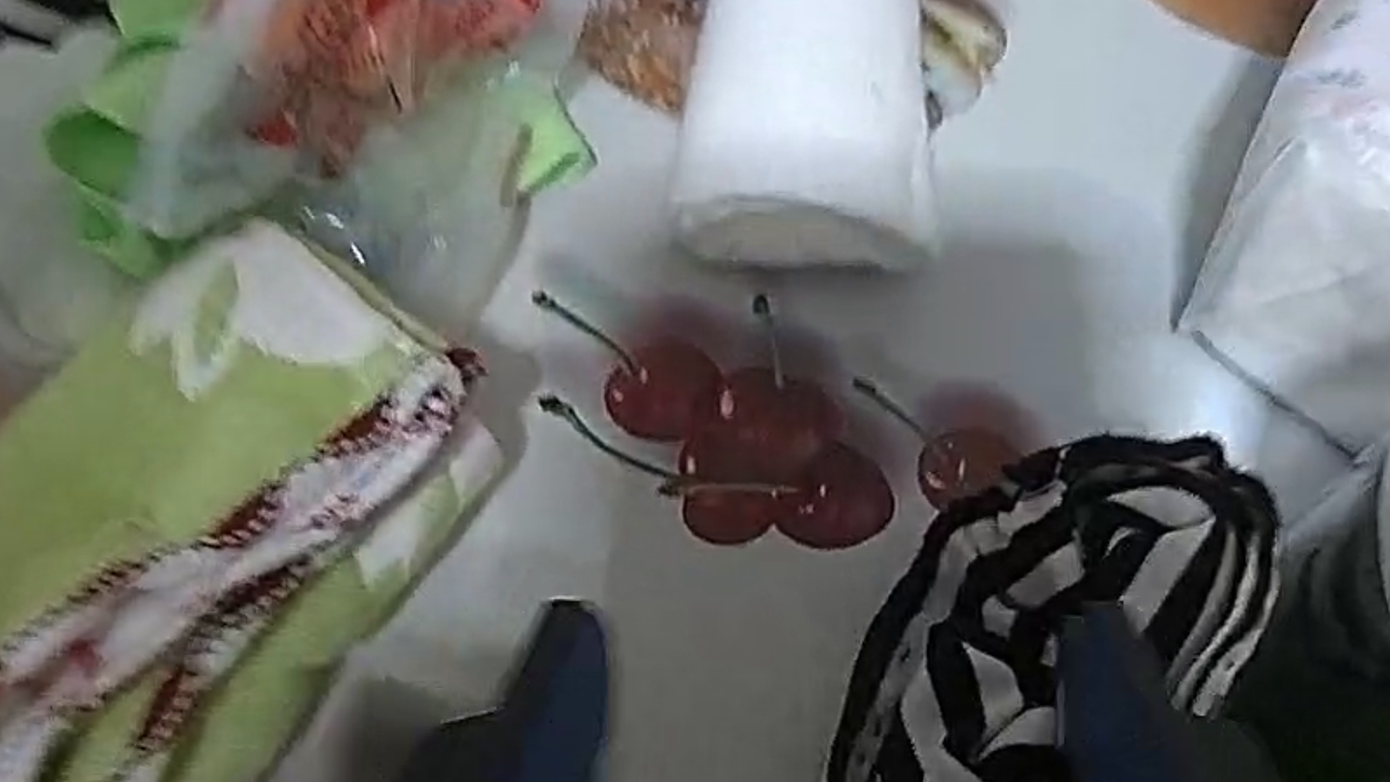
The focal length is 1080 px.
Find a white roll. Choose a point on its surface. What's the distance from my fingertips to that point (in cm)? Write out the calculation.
Where the fingertips would meet: at (833, 654), depth ≈ 12.9 cm
White roll: at (807, 98), depth ≈ 17.8 cm
Ahead = object depth − fingertip depth = 17.8 − 12.9 = 4.9 cm
Right of the fingertips ≈ -0.4 cm
Down from the fingertips ≈ -8.0 cm
Distance = √(ahead² + right² + down²) = √(4.9² + (-0.4)² + (-8.0)²) = 9.4 cm
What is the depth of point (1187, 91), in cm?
22.8
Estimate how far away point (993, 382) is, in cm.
17.8
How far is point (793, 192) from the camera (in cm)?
16.8
